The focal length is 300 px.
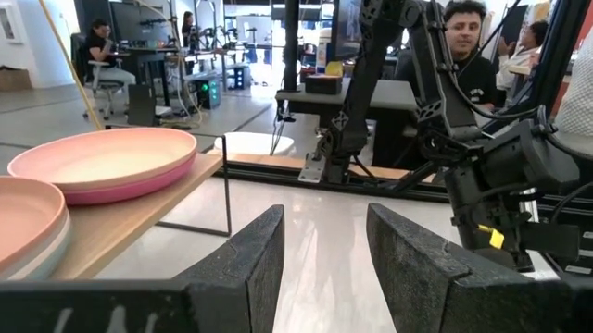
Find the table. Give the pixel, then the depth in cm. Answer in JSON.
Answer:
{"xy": [321, 231], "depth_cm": 54.4}

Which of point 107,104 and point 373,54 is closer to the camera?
point 373,54

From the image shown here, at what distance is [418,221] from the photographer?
1.903 feet

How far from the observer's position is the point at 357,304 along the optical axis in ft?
1.293

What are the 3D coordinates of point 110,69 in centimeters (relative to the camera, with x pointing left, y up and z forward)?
(225.5, 119.7, 356.1)

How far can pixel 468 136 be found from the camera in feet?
1.289

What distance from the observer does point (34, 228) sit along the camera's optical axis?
0.249 metres

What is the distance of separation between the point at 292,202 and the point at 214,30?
4303mm

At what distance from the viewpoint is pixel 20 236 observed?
0.802 ft

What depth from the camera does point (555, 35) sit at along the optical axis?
20.43 inches

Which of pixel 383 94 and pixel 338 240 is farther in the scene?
pixel 383 94

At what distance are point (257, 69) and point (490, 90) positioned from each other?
3733 millimetres

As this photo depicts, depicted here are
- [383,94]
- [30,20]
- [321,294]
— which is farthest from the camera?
[30,20]

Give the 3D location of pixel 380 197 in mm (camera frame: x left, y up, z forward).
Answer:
(-181, -62, 665)

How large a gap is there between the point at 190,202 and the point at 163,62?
3.710 m

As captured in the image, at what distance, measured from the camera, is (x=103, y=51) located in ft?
11.384

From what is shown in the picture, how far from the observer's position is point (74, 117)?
370.4cm

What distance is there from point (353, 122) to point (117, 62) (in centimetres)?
393.1
